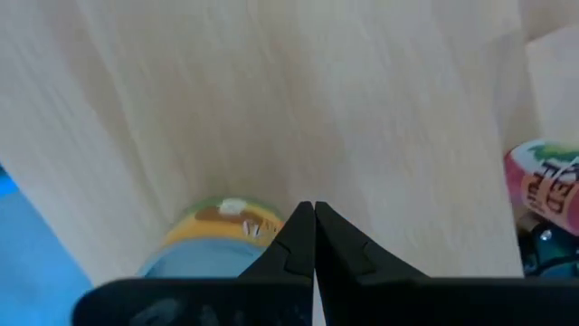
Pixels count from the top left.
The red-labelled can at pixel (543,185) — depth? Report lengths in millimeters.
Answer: 236
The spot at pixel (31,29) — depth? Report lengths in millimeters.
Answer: 108
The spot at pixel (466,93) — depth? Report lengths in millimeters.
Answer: 113
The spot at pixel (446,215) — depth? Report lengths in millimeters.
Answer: 131
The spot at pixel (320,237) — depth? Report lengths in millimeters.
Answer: 84
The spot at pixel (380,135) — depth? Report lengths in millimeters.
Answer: 119
